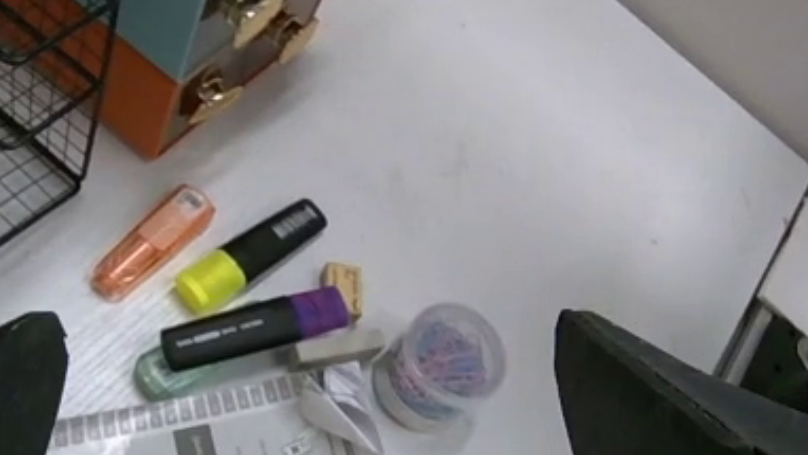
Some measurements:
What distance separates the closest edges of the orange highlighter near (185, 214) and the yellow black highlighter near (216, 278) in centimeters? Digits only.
1.4
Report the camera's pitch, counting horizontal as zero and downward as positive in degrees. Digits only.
50
